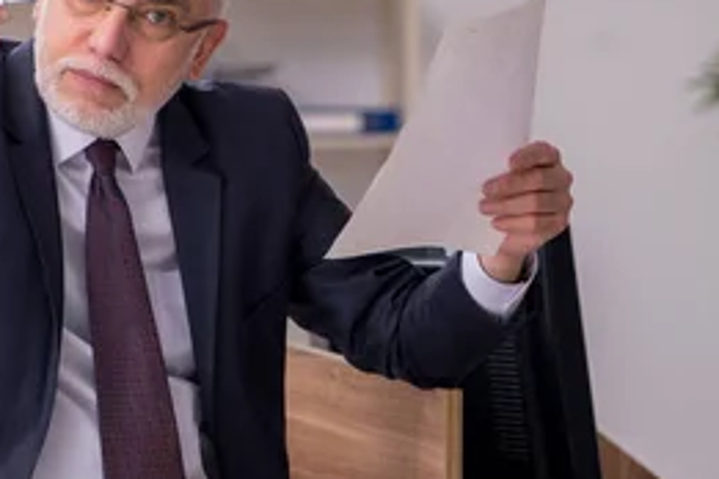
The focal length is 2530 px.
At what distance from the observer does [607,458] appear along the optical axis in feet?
10.8

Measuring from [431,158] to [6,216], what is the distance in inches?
17.2

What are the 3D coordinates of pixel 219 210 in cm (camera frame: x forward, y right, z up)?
(271, -15, 3)

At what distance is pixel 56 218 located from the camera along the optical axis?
8.54ft

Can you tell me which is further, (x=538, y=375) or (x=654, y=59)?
(x=654, y=59)

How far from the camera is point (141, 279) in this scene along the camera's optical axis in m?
2.64

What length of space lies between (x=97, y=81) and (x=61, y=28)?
0.07 m

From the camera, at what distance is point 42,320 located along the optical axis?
101 inches

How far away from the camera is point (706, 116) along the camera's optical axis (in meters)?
7.96

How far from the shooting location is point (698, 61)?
26.0 ft

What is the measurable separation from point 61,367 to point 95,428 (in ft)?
0.24

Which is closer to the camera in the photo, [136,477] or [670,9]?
[136,477]

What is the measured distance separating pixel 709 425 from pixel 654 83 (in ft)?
3.62

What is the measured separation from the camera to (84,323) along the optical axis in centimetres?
263

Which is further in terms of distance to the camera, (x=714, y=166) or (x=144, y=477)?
(x=714, y=166)

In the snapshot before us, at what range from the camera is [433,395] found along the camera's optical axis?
273 centimetres

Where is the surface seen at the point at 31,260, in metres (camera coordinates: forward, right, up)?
(2.58, -0.33, -0.02)

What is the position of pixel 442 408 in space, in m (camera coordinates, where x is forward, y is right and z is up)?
(2.70, 0.09, -0.18)

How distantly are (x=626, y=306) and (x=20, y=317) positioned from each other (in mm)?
5523

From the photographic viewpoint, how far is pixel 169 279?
8.87 ft

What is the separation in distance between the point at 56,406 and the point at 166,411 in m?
0.11
